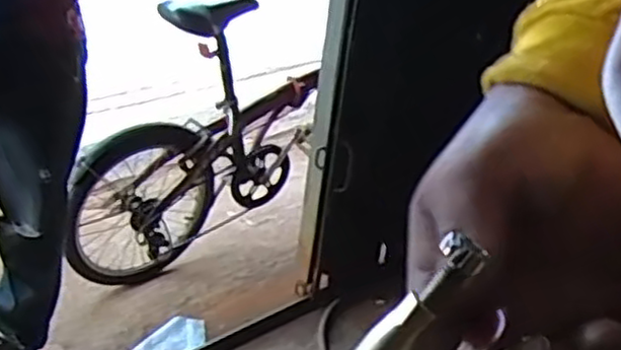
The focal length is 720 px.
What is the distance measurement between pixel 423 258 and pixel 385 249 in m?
1.792

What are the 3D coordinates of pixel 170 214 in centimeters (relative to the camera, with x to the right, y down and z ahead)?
(-39.7, 11.2, 200.5)

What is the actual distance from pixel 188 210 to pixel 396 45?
742 millimetres

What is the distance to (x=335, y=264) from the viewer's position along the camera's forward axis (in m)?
1.935

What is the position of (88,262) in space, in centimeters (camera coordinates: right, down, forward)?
(-58.7, 23.0, 184.1)

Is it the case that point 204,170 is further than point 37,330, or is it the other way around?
point 204,170

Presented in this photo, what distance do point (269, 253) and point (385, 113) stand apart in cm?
62.8

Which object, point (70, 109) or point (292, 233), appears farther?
point (292, 233)

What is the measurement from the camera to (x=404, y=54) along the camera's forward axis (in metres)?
1.749

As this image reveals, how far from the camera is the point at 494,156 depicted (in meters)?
0.247

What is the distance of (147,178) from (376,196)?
599mm

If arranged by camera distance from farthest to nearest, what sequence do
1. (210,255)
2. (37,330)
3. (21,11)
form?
(210,255) → (37,330) → (21,11)

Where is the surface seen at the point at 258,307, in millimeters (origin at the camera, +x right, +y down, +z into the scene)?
(-134, 345, 1844)

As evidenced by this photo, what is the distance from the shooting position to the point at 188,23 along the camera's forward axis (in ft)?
5.476

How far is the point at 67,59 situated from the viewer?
1145 mm

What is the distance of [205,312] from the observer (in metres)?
1.824

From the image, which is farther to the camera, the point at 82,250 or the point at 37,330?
the point at 82,250

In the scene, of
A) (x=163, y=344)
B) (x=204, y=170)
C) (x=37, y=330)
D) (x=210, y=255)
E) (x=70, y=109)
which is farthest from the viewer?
(x=210, y=255)

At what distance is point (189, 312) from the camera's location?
1.828m

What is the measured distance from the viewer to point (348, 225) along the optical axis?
1.876 metres

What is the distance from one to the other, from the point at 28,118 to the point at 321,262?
0.950 meters

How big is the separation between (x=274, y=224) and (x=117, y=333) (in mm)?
771

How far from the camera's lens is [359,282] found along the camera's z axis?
2.026 metres
